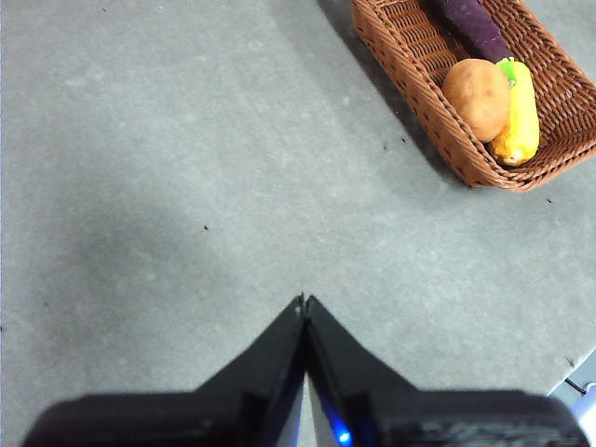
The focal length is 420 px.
Q: Which is at a greater distance from the camera, the spot at pixel (115, 54) or the spot at pixel (190, 233)?
A: the spot at pixel (115, 54)
Q: need distance the spot at pixel (433, 296) to the spot at pixel (524, 280)
Use inches. A rough figure will do. Don't use digits.
A: four inches
Q: Which is nearer to the camera, would you say: the spot at pixel (224, 337) or the spot at pixel (524, 280)?
A: the spot at pixel (224, 337)
Q: Let me know the depth of the spot at pixel (326, 321). Use inches. A rough figure will do. Don't use digits.
A: four inches
Q: Compute the norm of the vector from the spot at pixel (190, 233) to the spot at pixel (291, 36). Use inches. A rough figure will do. Don't use digits.
A: ten inches
Q: Please compare the spot at pixel (291, 36) and the spot at pixel (433, 296) and say which is nearer to the camera.
A: the spot at pixel (433, 296)
Q: Please give distance of the spot at pixel (224, 337) from the spot at pixel (326, 321). Use inches. A rough figure will do. Don't use digits.
A: eight inches
